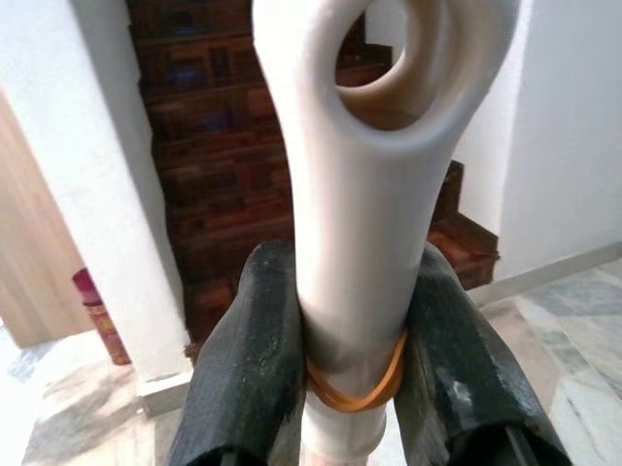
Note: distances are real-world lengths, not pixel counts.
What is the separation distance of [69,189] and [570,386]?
3.882ft

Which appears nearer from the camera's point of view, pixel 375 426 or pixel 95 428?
pixel 375 426

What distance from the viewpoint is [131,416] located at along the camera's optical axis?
3.304 ft

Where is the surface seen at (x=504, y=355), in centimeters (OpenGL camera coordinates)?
(3.0, -1.9, -6.2)

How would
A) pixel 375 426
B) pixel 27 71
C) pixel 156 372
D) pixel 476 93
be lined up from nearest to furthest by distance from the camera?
pixel 476 93 < pixel 375 426 < pixel 27 71 < pixel 156 372

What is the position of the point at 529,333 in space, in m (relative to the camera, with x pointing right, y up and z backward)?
(0.598, -0.284, -1.104)

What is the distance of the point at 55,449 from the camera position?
3.133 ft

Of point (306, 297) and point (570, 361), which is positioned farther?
point (570, 361)

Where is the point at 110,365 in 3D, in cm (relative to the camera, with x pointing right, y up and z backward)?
(-61.1, -39.9, -117.7)

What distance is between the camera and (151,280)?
2.810 feet

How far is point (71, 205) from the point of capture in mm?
753

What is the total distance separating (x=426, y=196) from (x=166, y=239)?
102.5cm

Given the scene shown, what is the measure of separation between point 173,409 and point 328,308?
3.591 ft

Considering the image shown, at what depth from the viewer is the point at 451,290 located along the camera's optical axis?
71 mm

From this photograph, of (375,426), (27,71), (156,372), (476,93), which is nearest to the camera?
(476,93)

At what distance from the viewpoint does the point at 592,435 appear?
33.32 inches

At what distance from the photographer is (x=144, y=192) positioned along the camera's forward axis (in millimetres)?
864

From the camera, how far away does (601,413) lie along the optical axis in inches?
34.87

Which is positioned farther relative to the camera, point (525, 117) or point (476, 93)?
point (525, 117)

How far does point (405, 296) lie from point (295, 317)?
0.72 inches

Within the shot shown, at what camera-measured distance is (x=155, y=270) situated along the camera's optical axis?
85.2 centimetres

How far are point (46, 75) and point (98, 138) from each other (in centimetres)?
12.0

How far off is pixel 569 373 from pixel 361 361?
1.151 m
